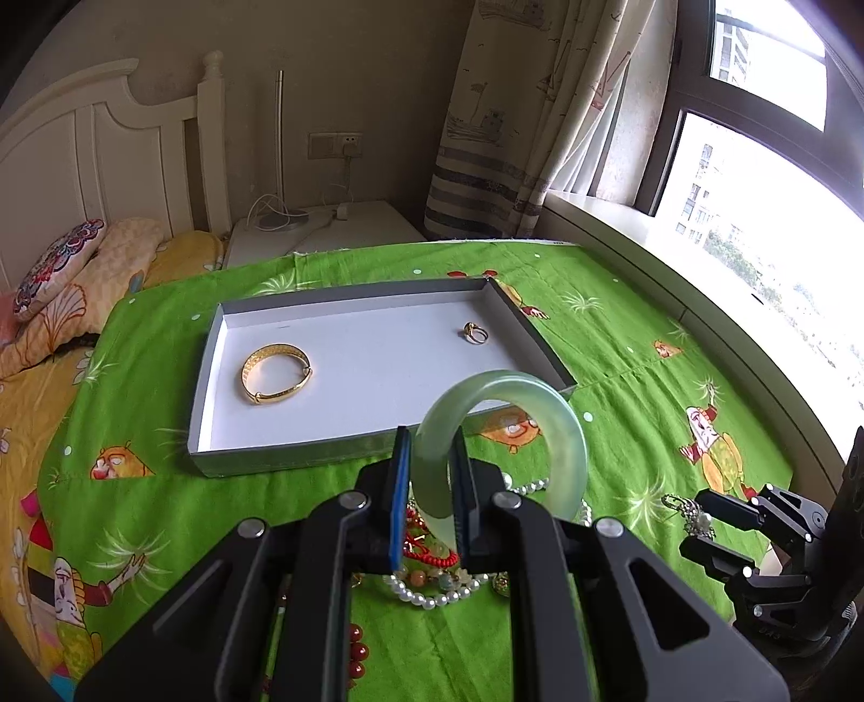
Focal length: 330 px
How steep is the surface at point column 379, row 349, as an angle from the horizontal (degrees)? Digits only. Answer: 0
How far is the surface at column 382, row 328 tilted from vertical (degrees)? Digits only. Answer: 89
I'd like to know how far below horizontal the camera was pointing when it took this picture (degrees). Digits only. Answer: 42
